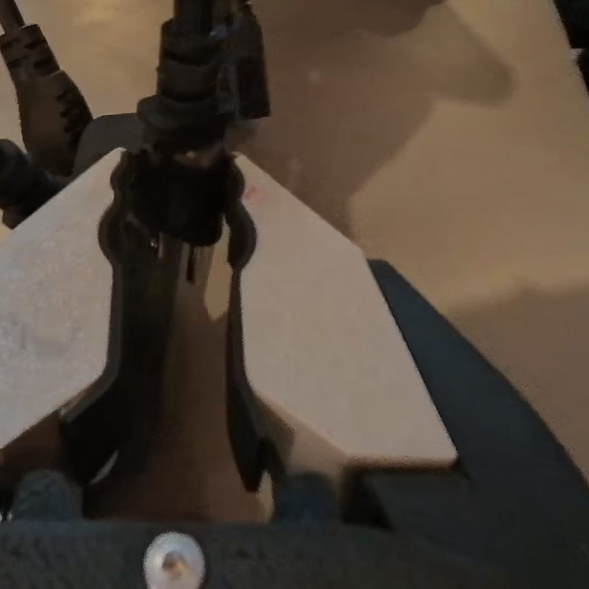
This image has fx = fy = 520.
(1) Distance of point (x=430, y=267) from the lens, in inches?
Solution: Relative to the camera, point (x=430, y=267) sits at a depth of 8.6 in.
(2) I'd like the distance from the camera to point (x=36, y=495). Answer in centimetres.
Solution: Point (x=36, y=495) lies at roughly 5.8 cm from the camera.
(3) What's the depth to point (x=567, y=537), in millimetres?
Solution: The z-distance from the camera to point (x=567, y=537) is 69 mm.
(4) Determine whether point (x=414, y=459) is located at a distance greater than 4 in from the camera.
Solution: No.
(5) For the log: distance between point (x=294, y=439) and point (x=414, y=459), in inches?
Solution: The vector from point (x=294, y=439) to point (x=414, y=459) has a length of 0.6 in.
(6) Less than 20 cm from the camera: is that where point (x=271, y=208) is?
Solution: Yes.
